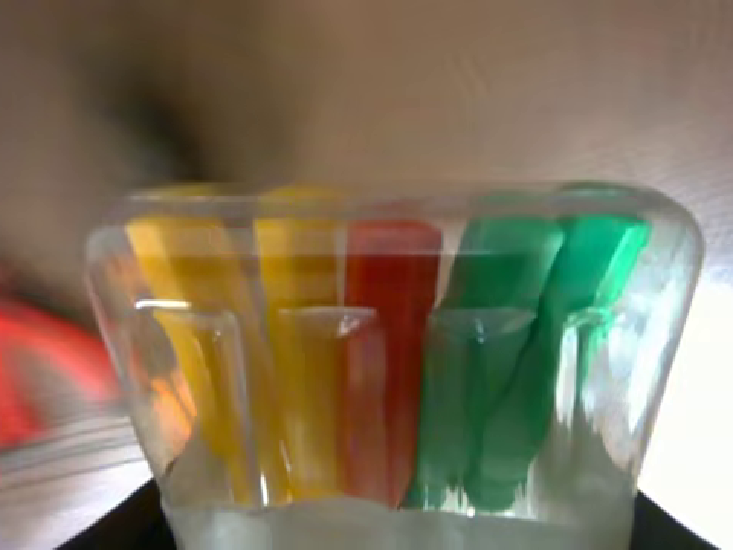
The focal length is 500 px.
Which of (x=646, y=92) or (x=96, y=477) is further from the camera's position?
(x=96, y=477)

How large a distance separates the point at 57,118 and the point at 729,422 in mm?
273

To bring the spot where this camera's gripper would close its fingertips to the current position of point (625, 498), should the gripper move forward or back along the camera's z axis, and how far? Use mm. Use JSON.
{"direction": "back", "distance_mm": 31}

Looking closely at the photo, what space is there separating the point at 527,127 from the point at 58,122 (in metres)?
0.154

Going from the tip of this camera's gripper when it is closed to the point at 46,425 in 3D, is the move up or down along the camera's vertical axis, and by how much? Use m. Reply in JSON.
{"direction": "down", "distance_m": 0.032}

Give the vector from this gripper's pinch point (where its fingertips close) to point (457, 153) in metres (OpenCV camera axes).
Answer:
(0.026, -0.074, 0.065)

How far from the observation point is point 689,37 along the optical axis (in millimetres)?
139

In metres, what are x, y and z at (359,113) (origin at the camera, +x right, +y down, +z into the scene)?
(-0.002, -0.051, 0.158)

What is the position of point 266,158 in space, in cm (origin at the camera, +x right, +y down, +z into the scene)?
(-3.3, -3.9, 16.6)

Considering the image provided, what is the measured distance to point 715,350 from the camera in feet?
0.587

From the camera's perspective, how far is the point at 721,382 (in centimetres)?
18.4

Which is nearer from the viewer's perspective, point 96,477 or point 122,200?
point 122,200

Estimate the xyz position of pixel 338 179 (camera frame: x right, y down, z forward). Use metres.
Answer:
(-0.009, -0.032, 0.167)

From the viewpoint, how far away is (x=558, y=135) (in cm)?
15.4

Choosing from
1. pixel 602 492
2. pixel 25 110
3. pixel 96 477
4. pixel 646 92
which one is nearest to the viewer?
pixel 602 492

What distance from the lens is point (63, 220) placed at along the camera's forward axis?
18.3 centimetres

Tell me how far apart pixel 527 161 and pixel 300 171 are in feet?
0.246

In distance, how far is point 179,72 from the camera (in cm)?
15.8

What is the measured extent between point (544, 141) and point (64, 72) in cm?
15.5

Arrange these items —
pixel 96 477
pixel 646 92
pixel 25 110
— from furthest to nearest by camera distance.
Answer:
pixel 96 477 → pixel 25 110 → pixel 646 92

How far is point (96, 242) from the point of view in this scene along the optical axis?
0.181m

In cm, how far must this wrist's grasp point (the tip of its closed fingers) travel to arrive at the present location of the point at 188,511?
3.9

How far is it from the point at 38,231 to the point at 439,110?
5.93 inches

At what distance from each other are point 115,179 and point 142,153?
0.57 inches

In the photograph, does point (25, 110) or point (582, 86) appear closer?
point (582, 86)

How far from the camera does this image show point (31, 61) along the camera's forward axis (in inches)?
6.34

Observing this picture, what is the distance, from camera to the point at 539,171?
159 millimetres
